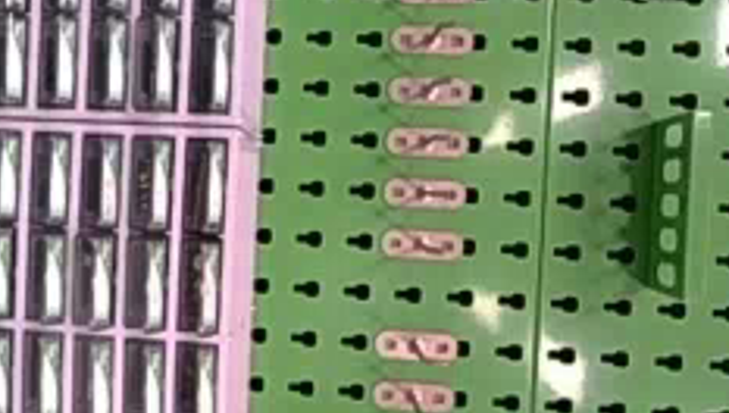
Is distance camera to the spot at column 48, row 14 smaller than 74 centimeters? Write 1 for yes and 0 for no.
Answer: 1
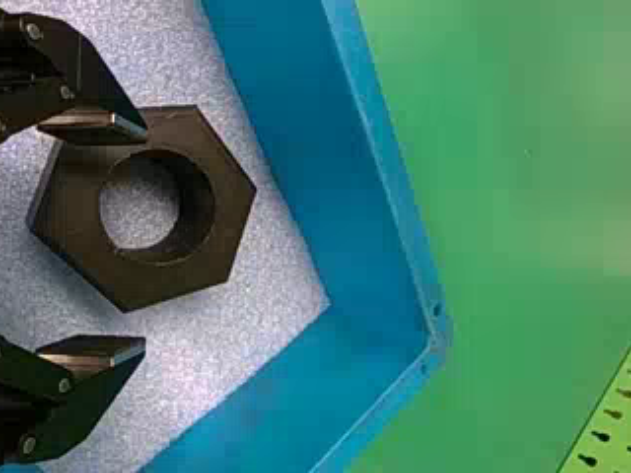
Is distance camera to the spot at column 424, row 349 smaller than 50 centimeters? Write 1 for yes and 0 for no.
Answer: 1
